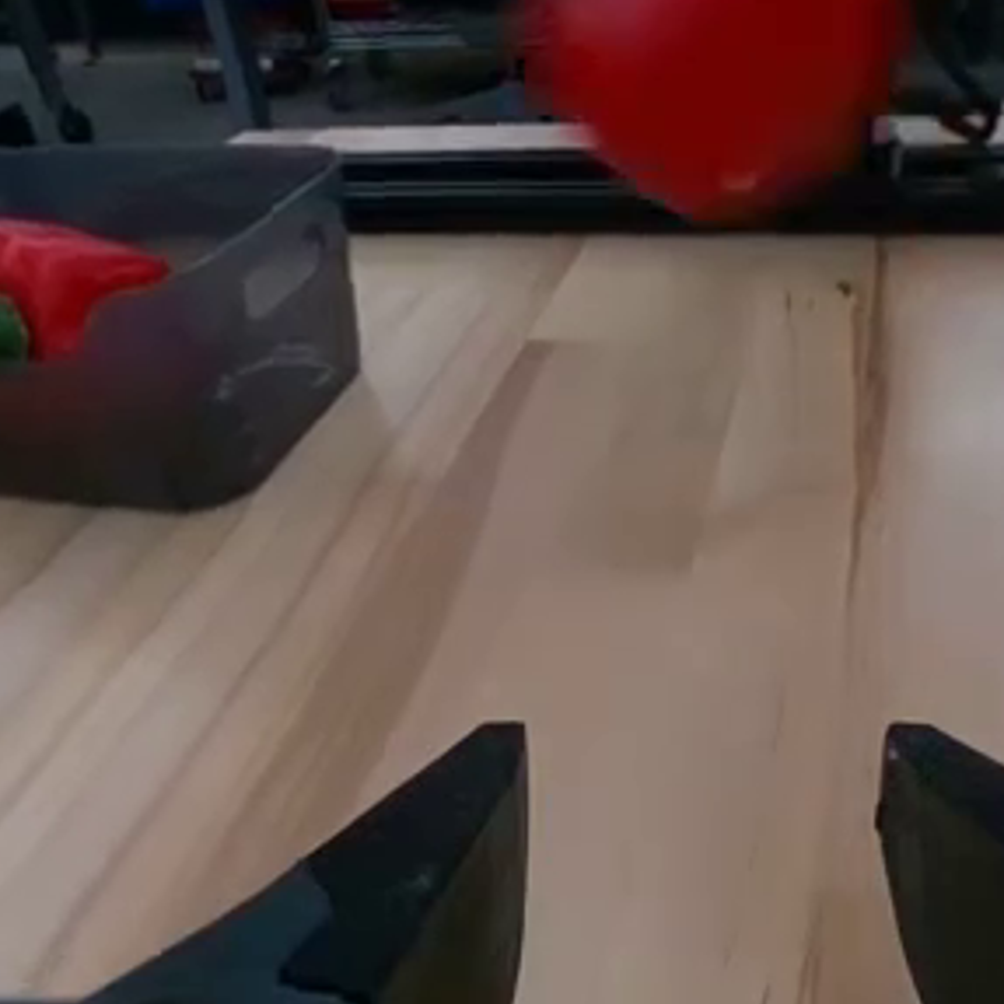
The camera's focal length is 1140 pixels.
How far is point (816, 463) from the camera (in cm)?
37.7
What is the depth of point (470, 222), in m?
0.568
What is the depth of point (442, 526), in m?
0.366
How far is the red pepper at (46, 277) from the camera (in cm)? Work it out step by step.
Physical span: about 4.4 cm
Edges: (42, 354), (50, 225)
Span in the image = sqrt((50 - 42)^2 + (354 - 225)^2) = 129 px
Depth = focal length * physical span / span in the image = 1140 * 4.4 / 129 = 38.9 cm
